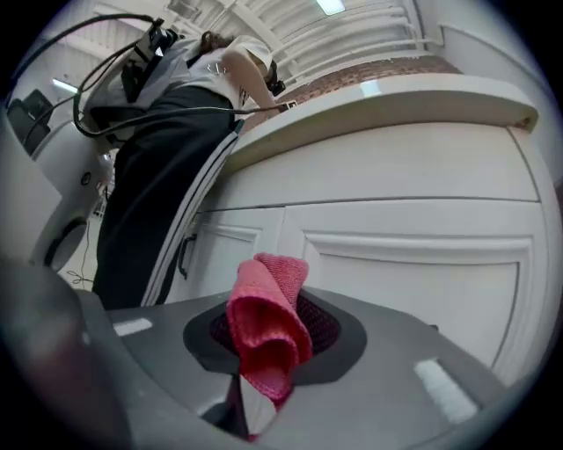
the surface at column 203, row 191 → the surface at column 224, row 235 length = 9.1 cm.
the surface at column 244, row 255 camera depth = 18.8 cm.
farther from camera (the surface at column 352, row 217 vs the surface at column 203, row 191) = The surface at column 203, row 191.
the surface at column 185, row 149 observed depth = 16.9 cm.
